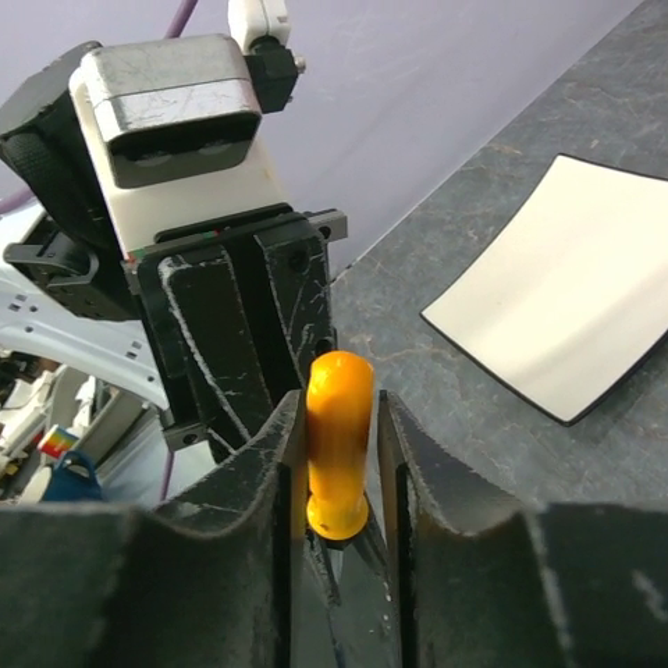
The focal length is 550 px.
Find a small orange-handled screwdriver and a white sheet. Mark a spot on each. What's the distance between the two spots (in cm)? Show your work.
Small orange-handled screwdriver: at (340, 390), depth ≈ 12.7 cm
White sheet: at (608, 251), depth ≈ 44.2 cm
Offset across the image ≈ 22.8 cm
Depth offset = 44.2 - 12.7 = 31.5 cm
Straight-line distance = √(offset across the image² + depth offset²) = √(22.8² + 31.5²) = 38.9 cm
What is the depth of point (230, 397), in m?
0.180
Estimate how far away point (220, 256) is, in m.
0.169
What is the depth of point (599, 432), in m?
0.381
